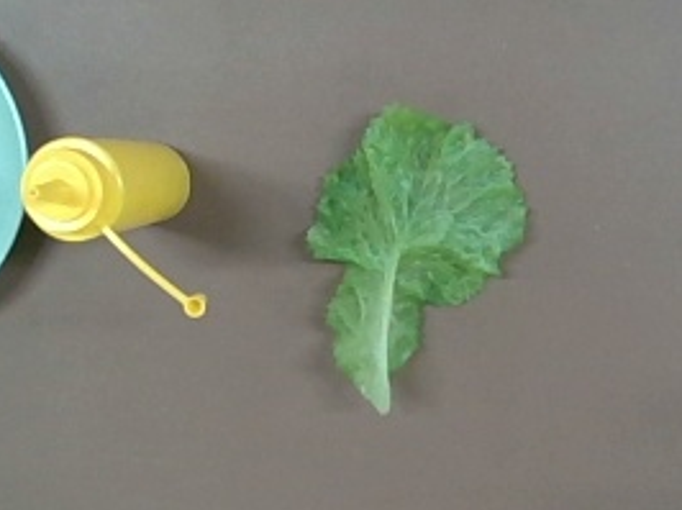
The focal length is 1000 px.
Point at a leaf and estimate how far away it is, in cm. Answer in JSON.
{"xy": [421, 219], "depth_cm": 57.4}
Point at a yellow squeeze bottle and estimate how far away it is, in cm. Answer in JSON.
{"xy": [85, 188], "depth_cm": 44.2}
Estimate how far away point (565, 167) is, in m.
0.584
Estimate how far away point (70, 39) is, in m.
0.583
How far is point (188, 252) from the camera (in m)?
0.599
